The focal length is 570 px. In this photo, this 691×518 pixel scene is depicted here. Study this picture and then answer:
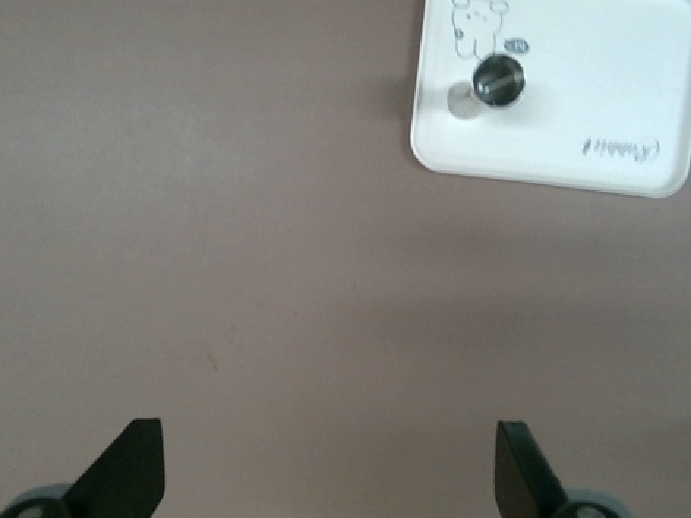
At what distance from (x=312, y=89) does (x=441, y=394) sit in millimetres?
360

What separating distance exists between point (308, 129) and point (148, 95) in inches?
6.60

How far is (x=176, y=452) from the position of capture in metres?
0.632

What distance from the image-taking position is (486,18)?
585 millimetres

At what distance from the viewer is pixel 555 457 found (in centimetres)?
64.7

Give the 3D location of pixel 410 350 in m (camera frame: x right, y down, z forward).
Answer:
(0.072, 0.100, 0.627)

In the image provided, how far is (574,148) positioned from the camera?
1.981 ft

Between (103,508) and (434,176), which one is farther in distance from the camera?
(434,176)

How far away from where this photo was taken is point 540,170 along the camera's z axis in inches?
23.83

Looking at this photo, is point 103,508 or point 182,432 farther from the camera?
point 182,432

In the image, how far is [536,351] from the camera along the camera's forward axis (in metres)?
0.632

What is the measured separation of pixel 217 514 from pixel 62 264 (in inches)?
12.65

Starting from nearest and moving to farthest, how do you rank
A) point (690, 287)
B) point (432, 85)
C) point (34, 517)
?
point (34, 517), point (432, 85), point (690, 287)

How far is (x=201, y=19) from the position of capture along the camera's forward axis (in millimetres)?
579

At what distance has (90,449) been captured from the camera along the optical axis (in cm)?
62.9

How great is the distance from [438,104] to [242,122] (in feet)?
0.679

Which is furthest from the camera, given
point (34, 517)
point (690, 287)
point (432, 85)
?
point (690, 287)

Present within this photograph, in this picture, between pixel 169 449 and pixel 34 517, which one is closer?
pixel 34 517

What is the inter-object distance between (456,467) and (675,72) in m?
0.501

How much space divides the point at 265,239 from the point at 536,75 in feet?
1.111

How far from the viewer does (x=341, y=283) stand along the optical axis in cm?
61.6

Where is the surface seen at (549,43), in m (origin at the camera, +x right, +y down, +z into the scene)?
(0.218, -0.231, 0.590)

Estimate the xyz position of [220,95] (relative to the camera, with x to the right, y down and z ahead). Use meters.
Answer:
(-0.130, -0.170, 0.589)
